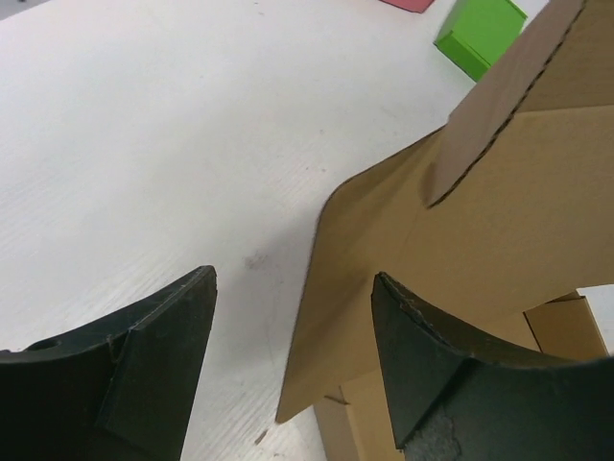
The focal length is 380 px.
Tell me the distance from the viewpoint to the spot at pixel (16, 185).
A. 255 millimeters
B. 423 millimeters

A

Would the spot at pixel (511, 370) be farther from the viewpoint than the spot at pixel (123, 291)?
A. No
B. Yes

A

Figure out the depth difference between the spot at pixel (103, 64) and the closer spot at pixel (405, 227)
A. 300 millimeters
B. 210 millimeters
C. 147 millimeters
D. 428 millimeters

C

